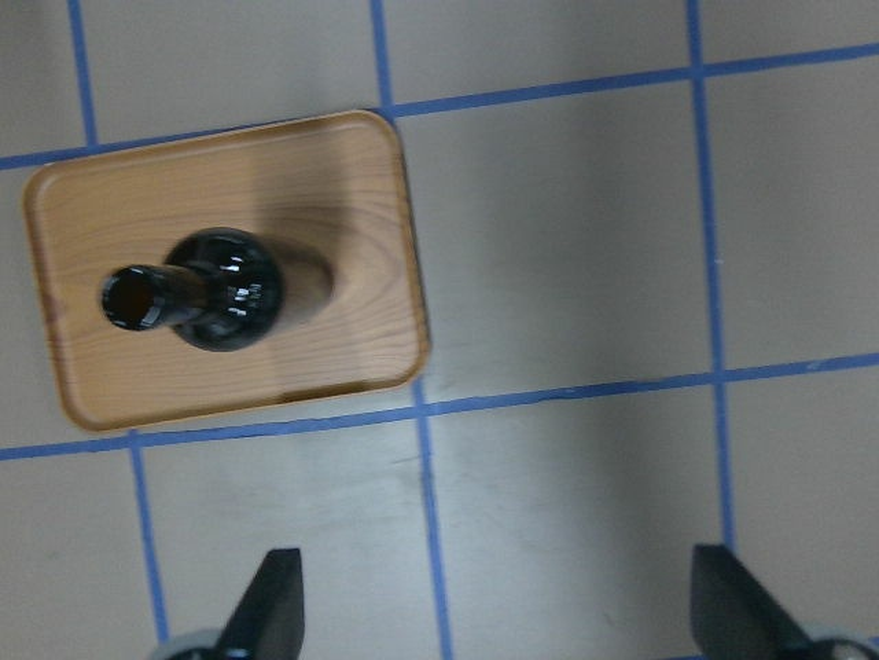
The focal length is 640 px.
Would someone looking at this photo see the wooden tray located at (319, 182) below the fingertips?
no

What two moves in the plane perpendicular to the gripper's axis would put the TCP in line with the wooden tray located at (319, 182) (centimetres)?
11.2 left / 14.0 up

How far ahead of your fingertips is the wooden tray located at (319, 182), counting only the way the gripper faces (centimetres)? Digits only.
36.4

